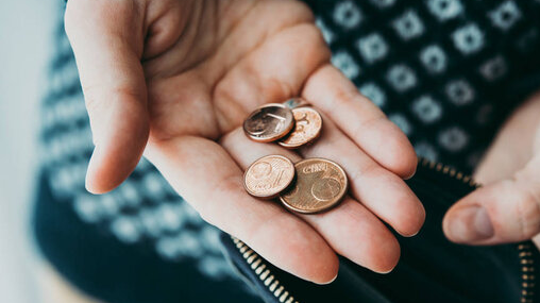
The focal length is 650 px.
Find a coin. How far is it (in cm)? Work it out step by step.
Pixel: (316, 186)
Endpoints: (285, 205), (342, 169)
Apparent size = sqrt((342 - 285)^2 + (205 - 169)^2) = 67 px
True size ≈ 2.0 cm
Distance = focal length * true size / apparent size = 650 * 2.0 / 67 = 19.4 cm
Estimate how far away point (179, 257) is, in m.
0.29
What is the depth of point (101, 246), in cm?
28.8
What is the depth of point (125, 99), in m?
0.18
